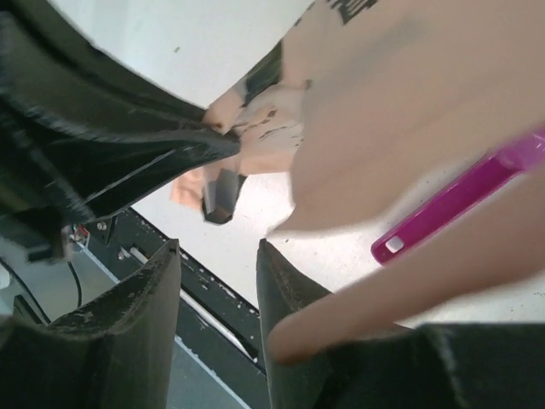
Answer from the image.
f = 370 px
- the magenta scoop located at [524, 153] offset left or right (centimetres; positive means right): 19
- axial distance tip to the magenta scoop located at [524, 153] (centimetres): 9
